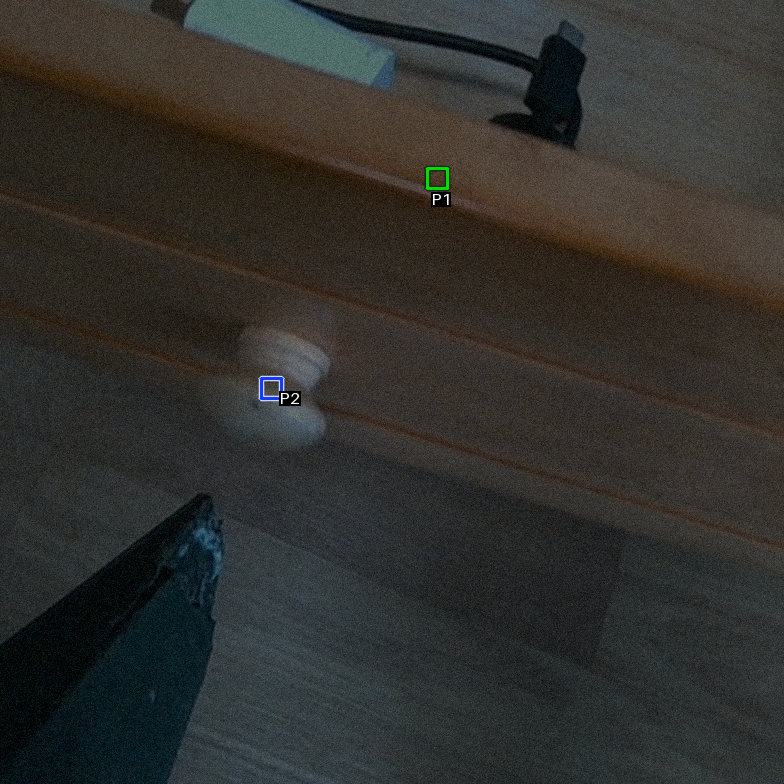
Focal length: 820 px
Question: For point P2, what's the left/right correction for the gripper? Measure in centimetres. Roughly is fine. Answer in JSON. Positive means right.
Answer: {"right_cm": -5}

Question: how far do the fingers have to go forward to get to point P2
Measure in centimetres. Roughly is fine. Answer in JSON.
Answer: {"answer_cm": 5}

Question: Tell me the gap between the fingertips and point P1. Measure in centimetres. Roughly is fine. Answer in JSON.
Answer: {"answer_cm": 4}

